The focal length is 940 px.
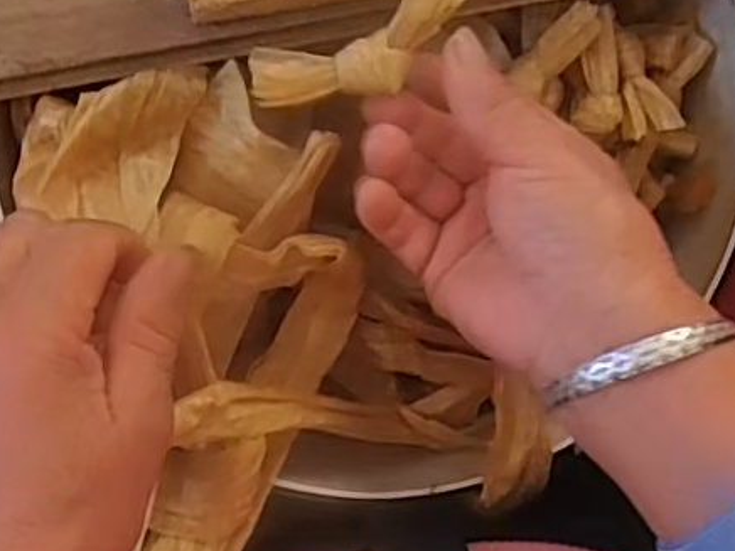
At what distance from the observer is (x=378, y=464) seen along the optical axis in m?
0.39

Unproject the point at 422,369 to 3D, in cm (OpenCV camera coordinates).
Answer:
(2.4, 4.1, 40.8)

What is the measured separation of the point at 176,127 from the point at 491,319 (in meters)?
0.14

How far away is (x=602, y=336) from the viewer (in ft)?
0.95

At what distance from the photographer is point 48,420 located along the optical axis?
253 mm

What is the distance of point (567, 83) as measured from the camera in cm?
39.9

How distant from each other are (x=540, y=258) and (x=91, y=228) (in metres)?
0.14

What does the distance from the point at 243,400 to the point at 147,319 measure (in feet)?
0.23

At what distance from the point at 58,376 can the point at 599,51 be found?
0.837ft

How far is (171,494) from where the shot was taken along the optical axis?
13.74 inches

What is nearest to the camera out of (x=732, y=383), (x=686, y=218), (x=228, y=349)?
(x=732, y=383)

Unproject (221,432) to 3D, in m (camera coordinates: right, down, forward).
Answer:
(-0.052, 0.055, 0.331)

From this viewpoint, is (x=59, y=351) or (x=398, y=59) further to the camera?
(x=398, y=59)

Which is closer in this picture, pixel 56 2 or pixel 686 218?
pixel 56 2

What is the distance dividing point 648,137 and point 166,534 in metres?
0.25

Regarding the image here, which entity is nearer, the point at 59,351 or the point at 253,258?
the point at 59,351

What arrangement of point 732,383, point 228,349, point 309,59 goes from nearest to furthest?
point 732,383 < point 309,59 < point 228,349

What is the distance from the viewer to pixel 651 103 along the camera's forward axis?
1.273ft

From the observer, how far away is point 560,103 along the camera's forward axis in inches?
15.75

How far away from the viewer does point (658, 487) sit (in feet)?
0.96

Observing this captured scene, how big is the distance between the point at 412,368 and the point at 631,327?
139 millimetres

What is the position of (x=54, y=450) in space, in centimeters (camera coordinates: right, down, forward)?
(-8.5, 4.8, 25.3)

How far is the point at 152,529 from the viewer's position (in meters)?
0.34
